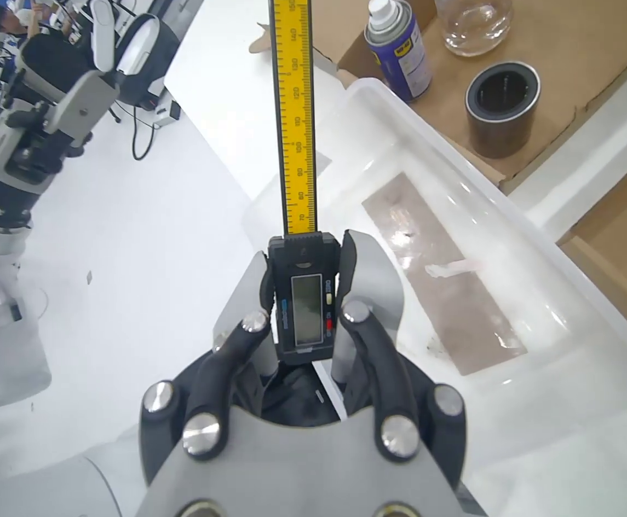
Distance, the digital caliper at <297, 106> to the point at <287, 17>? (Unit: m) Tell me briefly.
0.030 m or so.

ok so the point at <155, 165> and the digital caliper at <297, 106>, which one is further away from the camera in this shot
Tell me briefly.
The point at <155, 165> is more distant.

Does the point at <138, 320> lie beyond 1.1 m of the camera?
Yes.

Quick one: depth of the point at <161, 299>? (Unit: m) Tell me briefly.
It's about 1.876 m away.

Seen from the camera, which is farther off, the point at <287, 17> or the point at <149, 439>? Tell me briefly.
Looks like the point at <287, 17>.

